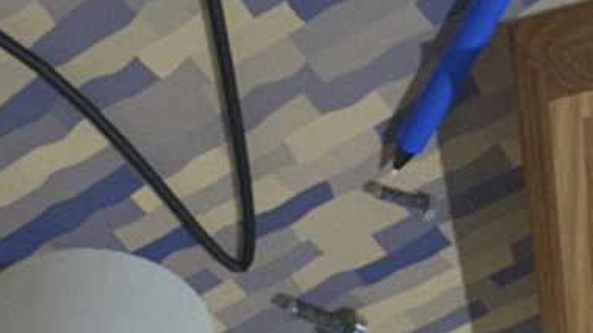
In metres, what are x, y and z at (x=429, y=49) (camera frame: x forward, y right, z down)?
(0.271, 0.039, -0.034)

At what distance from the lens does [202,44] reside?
0.263 meters

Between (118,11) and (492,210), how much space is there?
5.59 inches

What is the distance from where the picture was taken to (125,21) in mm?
257

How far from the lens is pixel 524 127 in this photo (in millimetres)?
280

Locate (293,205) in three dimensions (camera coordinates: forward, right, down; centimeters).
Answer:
(30.3, -0.1, 1.3)

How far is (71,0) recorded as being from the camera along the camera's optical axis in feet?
0.824

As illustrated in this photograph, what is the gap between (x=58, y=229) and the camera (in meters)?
0.301

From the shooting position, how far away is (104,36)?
0.259m

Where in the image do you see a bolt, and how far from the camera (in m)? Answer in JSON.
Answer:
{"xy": [409, 200], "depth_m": 0.299}

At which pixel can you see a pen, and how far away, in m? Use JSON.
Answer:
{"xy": [474, 30], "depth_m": 0.259}

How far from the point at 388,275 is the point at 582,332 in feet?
0.223

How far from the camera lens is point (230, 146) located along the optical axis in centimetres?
28.6

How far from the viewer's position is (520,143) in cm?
29.5
